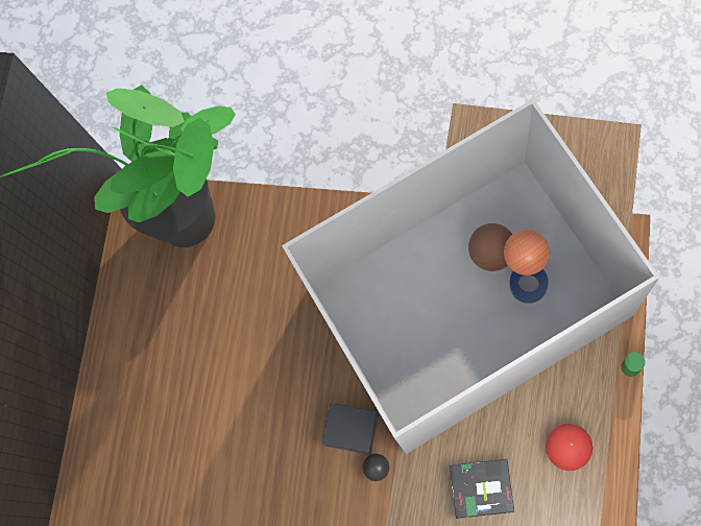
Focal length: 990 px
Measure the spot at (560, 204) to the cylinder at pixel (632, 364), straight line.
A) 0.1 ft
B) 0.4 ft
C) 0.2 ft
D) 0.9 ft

D)

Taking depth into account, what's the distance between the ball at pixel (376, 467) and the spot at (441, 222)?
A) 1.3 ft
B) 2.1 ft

A)

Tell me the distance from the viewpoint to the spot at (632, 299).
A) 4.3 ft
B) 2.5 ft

A)

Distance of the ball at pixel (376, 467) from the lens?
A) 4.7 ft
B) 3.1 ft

A)

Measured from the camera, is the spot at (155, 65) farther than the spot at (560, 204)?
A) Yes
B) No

A)

